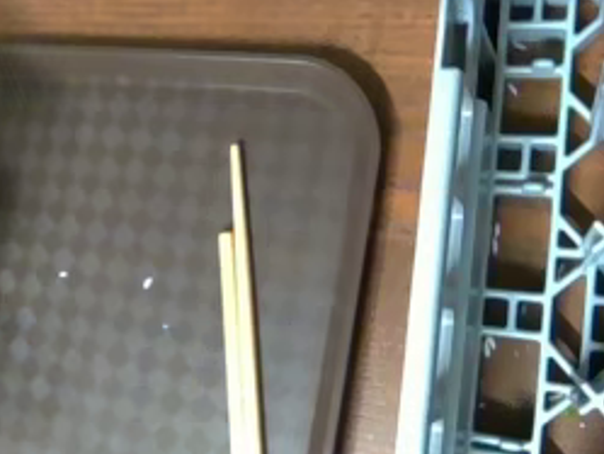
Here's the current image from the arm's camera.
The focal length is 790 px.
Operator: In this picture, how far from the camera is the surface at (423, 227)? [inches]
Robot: It's 11 in away.
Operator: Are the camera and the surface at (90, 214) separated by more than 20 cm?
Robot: Yes.
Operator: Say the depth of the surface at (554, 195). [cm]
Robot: 34 cm or so.
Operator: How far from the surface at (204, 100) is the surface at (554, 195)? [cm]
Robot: It's about 18 cm.
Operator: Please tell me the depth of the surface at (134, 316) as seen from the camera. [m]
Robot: Roughly 0.41 m from the viewpoint.
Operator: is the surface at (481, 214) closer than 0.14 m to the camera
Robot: No.
